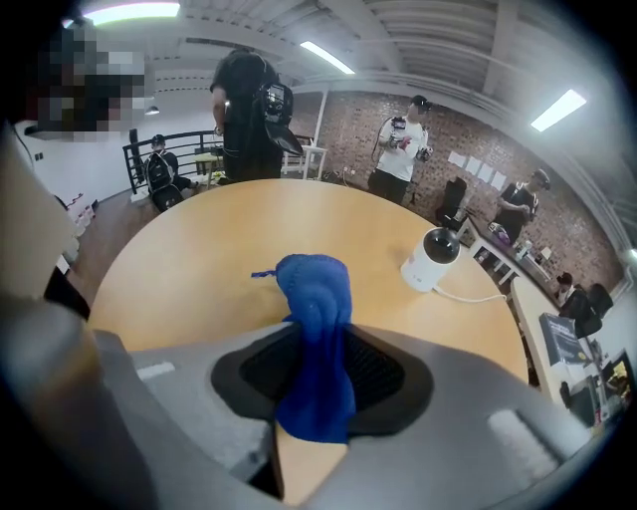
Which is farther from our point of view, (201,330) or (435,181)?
(435,181)

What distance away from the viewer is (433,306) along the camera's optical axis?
229mm

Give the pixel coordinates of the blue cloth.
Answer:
(314, 288)

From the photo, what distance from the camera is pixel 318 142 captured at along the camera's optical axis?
3506mm

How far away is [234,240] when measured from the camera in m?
0.261

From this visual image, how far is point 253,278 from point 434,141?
3.427 m

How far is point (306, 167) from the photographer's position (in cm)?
276.1

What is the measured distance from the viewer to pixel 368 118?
2.487 m

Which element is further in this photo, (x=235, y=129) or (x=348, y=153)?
(x=348, y=153)

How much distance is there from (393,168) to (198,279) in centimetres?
168.1

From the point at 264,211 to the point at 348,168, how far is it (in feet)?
11.930

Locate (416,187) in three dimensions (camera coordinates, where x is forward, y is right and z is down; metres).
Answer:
(2.516, 1.858, -1.268)

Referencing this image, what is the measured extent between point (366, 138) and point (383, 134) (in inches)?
83.41

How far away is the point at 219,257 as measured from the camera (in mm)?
225

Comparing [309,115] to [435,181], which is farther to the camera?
[309,115]

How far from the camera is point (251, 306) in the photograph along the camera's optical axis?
17.9 centimetres

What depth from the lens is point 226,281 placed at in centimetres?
19.7

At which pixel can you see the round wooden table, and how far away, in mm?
[199,260], 210 mm

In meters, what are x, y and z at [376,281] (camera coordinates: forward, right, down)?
(0.254, 0.098, 0.051)

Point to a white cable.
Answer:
[475,299]
